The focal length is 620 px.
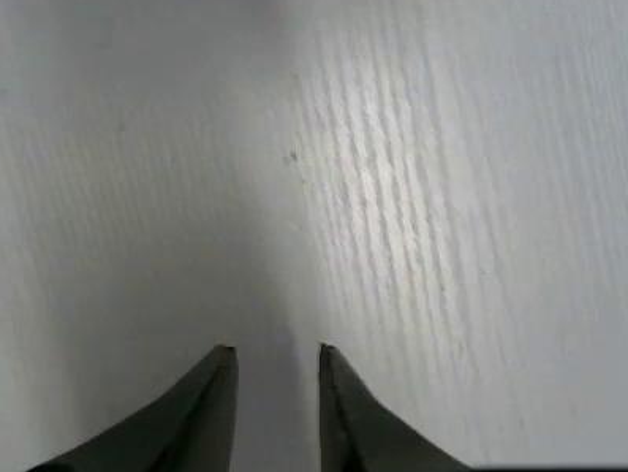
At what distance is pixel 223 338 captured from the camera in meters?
0.20

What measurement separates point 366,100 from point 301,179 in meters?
0.03

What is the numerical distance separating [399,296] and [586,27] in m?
0.10

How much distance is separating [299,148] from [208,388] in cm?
10.2

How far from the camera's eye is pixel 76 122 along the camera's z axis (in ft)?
0.63

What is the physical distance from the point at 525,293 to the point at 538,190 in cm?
3.3

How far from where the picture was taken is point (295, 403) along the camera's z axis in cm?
19.8

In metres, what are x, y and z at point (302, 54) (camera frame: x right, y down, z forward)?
(-0.003, -0.055, 0.195)

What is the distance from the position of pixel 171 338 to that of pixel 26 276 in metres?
0.05

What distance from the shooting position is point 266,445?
7.78 inches

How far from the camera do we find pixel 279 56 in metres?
0.20

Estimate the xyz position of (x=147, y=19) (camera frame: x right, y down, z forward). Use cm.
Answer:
(-5.0, -6.5, 19.3)

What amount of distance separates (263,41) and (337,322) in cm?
9.0

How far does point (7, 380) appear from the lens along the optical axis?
0.635 feet

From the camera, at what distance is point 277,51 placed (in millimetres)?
195

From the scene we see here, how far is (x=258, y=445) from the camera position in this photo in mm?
198

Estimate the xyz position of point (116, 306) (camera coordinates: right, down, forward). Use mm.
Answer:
(-63, 22, 194)

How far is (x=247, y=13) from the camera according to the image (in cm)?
19.4
